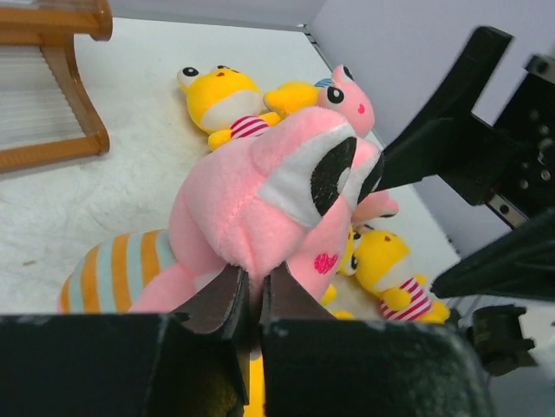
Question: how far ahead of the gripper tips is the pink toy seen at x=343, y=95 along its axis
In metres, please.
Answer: 0.378m

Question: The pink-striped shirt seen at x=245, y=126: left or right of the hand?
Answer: left

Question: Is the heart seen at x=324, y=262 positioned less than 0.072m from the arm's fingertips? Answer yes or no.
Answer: yes

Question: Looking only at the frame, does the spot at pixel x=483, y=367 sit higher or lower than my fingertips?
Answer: lower

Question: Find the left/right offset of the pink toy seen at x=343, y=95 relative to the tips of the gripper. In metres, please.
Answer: right 0.101m

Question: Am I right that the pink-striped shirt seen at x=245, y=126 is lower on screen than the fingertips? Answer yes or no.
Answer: no

